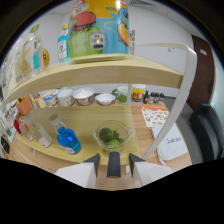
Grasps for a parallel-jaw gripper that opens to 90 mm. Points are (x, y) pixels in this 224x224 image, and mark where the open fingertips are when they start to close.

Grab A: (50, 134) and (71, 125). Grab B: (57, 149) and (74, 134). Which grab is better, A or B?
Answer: A

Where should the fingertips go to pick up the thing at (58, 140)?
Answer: [[53, 136], [69, 124]]

